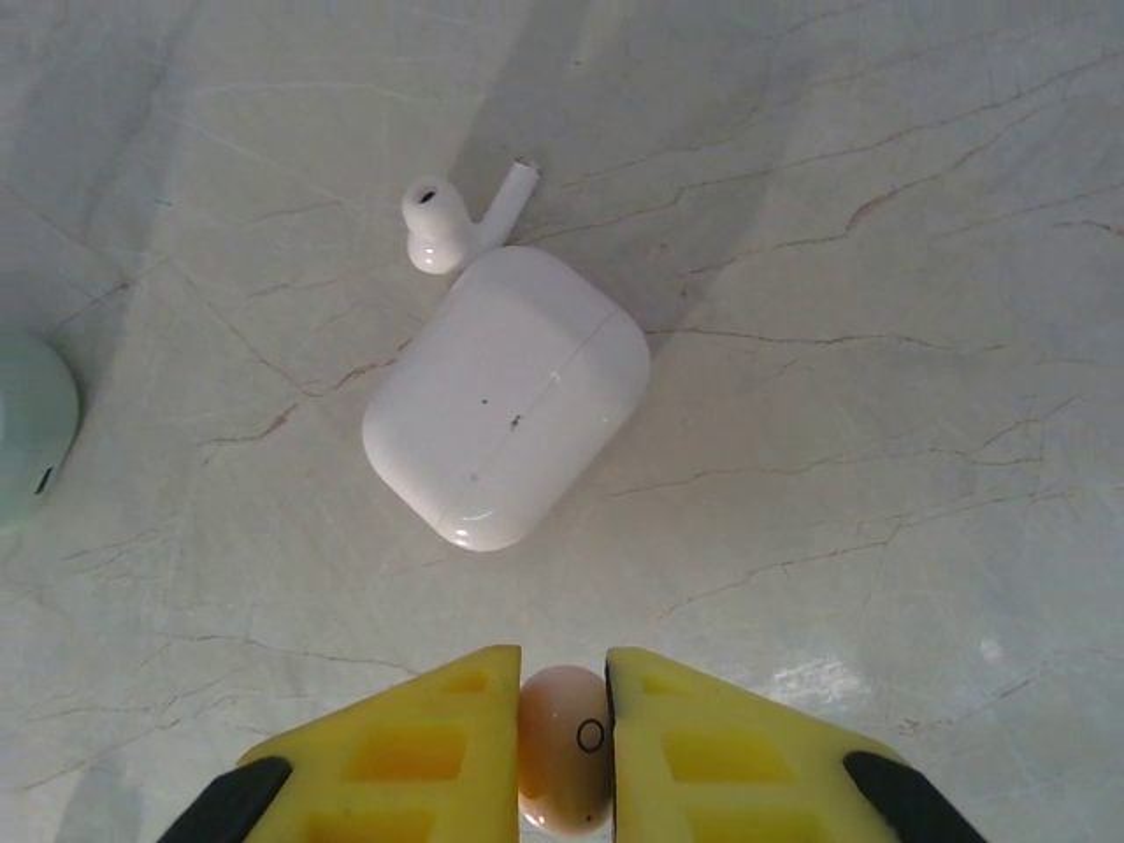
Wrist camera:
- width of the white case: 57 mm
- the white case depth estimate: 133 mm
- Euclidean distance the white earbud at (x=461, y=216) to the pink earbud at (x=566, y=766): 104 mm
